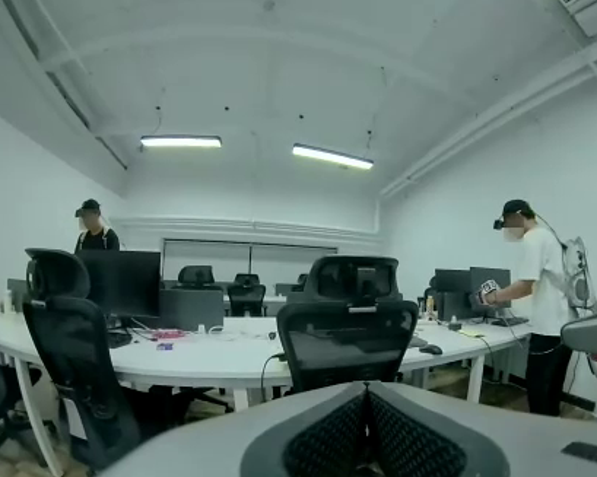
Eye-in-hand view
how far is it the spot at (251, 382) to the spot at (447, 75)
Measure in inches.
~127.7 inches
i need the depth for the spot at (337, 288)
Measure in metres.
~0.694 metres
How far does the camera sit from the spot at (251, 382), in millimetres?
~702 millimetres
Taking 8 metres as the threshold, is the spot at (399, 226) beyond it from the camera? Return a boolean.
false
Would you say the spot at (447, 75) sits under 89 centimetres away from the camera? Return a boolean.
false
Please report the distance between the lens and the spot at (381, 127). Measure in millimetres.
~3149 millimetres
